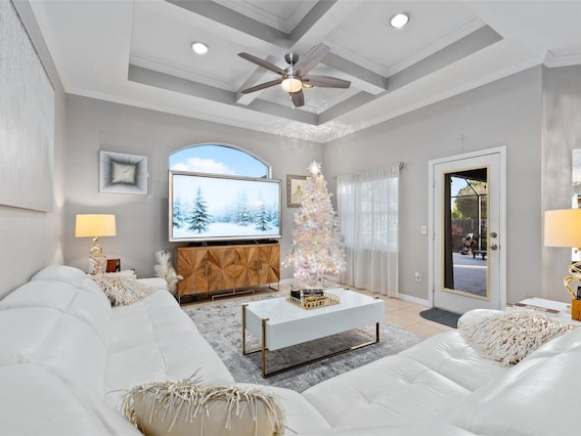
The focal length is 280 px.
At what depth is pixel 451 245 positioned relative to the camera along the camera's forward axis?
364 centimetres

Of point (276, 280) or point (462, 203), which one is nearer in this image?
point (462, 203)

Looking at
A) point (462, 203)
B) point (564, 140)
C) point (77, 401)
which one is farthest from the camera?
point (462, 203)

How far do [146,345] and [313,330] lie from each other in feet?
3.99

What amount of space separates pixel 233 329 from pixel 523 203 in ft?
11.1

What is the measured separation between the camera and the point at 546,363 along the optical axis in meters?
0.73

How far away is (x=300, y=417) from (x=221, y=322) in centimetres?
238

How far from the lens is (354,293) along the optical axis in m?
3.05

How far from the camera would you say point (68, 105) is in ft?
12.0

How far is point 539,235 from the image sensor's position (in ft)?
9.20

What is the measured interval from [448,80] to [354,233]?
8.80ft

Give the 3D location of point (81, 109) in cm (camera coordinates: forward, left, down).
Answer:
(374, 266, -139)

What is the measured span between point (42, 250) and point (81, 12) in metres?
1.92

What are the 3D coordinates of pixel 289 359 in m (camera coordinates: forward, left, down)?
(2.39, 0.00, 1.19)

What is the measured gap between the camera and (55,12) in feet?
7.58

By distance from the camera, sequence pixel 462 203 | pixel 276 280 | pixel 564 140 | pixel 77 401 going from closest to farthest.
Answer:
pixel 77 401, pixel 564 140, pixel 462 203, pixel 276 280

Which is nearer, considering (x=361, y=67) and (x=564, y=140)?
(x=564, y=140)

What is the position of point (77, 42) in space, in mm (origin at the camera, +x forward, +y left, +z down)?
(2699, 1957, -1615)

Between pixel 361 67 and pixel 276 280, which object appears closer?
pixel 361 67

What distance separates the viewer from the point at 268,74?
3.58m

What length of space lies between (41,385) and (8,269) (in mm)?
1347

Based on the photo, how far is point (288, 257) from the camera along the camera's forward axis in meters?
3.26

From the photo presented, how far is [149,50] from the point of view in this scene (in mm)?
3345
